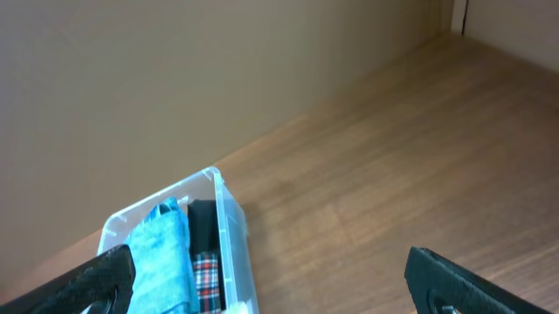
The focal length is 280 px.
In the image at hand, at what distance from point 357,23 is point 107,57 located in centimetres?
50.4

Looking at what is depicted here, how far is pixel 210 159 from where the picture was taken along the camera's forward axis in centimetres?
74.1

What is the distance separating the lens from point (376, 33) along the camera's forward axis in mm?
646

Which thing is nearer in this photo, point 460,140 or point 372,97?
point 460,140

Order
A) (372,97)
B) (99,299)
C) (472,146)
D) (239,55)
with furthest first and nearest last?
(372,97)
(239,55)
(472,146)
(99,299)

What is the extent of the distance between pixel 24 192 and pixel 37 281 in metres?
0.29

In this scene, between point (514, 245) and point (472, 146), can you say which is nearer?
point (514, 245)

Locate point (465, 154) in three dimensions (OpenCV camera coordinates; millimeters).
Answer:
(333, -2, 495)

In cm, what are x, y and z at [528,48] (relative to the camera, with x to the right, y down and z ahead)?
(48.3, -20.7, 53.9)

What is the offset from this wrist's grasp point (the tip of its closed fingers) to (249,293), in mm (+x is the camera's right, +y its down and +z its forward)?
(-45, 190, 365)

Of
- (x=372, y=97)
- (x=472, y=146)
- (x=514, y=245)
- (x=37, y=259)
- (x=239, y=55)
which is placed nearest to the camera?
(x=514, y=245)

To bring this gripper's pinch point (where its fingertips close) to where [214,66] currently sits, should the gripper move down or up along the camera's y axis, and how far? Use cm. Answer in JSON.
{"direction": "up", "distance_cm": 21.7}

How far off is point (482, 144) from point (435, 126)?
0.282 feet

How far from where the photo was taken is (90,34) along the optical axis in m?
0.47

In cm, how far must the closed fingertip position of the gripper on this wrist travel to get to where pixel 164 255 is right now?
40.3

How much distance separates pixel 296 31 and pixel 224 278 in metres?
0.48

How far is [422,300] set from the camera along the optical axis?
0.284 ft

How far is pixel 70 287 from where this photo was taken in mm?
65

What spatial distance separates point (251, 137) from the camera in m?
0.73

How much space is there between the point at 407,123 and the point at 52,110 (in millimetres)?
699

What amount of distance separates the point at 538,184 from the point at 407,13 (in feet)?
1.43

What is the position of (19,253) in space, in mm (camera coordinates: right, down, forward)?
(-687, 261, 750)

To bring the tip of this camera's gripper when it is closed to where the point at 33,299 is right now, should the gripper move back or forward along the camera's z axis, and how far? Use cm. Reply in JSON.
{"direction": "back", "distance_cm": 3.6}

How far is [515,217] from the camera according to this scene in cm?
40.7

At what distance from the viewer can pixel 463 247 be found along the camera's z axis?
0.41 m

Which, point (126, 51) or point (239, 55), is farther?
point (239, 55)

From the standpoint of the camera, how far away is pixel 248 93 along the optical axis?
64.5 centimetres
